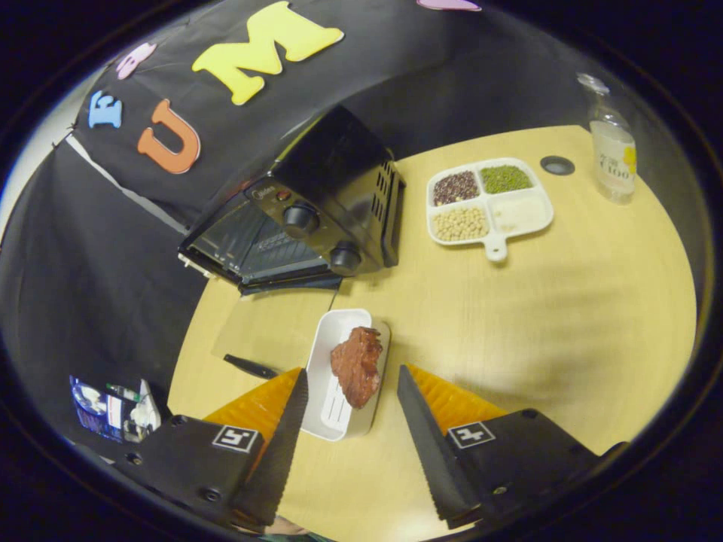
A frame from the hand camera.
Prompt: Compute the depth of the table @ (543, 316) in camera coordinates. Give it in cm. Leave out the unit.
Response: 17.5

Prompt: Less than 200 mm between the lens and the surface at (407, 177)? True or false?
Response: false

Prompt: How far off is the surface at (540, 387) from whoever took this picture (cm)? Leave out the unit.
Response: 14.0

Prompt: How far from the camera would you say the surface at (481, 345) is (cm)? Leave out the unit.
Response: 19.8

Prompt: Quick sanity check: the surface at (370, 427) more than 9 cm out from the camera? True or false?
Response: true

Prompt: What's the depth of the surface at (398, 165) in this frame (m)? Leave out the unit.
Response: 0.474

